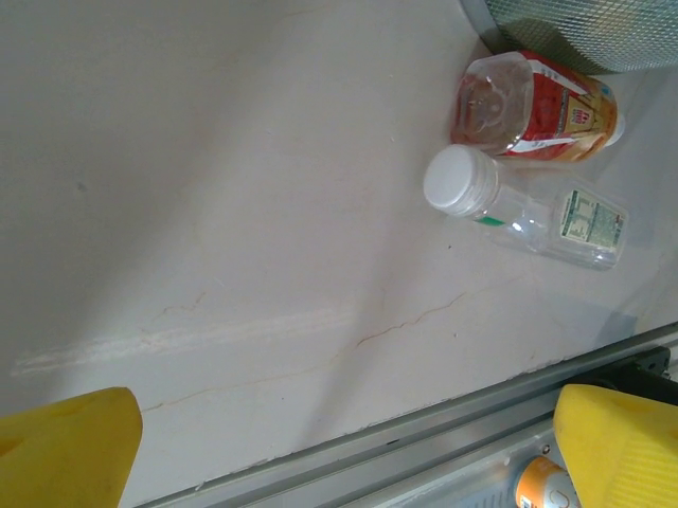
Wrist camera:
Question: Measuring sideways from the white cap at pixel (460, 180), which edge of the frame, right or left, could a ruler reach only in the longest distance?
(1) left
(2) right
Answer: (1)

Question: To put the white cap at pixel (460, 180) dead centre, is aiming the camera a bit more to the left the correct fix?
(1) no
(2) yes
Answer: (1)

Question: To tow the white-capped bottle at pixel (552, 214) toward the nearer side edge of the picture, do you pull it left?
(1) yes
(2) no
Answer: (2)

